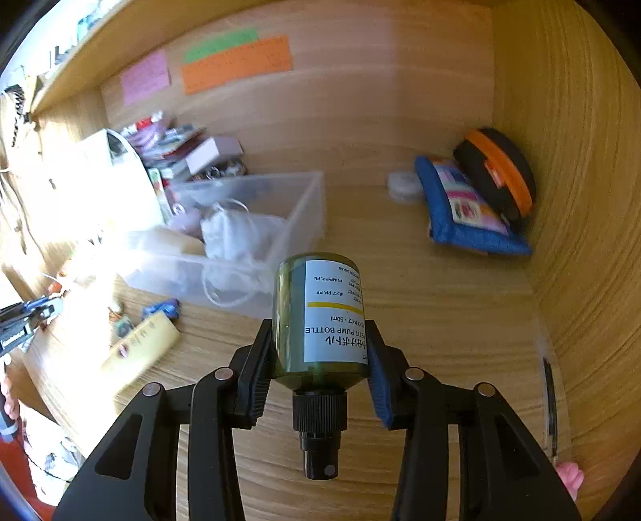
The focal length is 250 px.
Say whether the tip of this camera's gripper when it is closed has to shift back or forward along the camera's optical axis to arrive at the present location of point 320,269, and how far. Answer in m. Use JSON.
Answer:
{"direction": "back", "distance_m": 0.030}

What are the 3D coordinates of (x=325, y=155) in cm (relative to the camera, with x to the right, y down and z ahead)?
(1.2, -18.4, 38.3)

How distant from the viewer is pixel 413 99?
0.948 feet

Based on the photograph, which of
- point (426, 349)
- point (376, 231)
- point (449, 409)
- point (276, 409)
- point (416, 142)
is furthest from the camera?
point (416, 142)

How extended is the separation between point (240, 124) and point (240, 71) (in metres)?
0.099

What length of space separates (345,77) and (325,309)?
0.358 m

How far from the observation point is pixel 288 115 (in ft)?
1.132

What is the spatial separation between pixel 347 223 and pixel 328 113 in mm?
184

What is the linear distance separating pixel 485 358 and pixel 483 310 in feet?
0.174

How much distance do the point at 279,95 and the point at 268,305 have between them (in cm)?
32.9

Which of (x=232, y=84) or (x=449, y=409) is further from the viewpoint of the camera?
(x=232, y=84)

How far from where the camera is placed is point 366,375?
0.087m

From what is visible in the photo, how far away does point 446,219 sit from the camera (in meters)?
0.223

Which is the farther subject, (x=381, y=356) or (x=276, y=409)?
(x=276, y=409)

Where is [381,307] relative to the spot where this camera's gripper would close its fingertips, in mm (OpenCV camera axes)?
(58, 2, 92)

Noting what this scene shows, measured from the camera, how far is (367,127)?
0.338m

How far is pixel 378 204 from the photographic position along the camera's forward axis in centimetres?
35.7

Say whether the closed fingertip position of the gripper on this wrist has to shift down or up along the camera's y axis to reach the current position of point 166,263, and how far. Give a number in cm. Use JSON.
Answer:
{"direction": "up", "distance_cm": 3.8}

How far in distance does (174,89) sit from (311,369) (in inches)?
20.14

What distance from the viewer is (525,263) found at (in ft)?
0.747

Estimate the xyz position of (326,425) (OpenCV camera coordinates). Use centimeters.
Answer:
(0.3, 5.9, 7.7)

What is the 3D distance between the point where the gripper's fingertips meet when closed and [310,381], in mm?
47

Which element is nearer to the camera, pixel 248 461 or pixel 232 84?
pixel 248 461

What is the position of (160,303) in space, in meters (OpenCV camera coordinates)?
(-0.178, 0.043, 0.238)

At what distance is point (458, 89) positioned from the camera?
0.254 meters

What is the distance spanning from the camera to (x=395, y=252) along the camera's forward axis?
10.82 inches

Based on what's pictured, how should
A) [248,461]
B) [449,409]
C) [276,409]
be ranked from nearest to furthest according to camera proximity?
[449,409]
[248,461]
[276,409]
